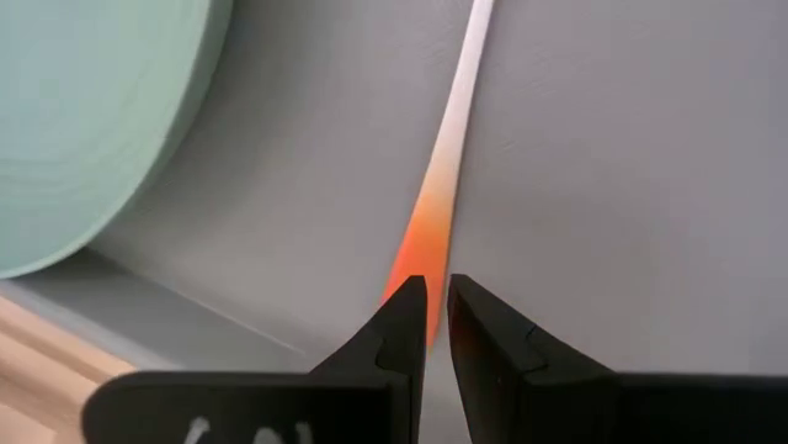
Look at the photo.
Side of the plate @ [107, 62] with respect to the end effector: left or right?
(a) left
(b) right

(a) left

Along the hand's up/down axis, how far is the plate @ [107, 62] from the gripper's pointing line?
(a) 6.1 cm up
(b) 6.1 cm down

(a) 6.1 cm up

The plate @ [107, 62]: still ahead of the fingertips after they advance 8 cm in the direction they face?
(a) Yes
(b) No

(b) No

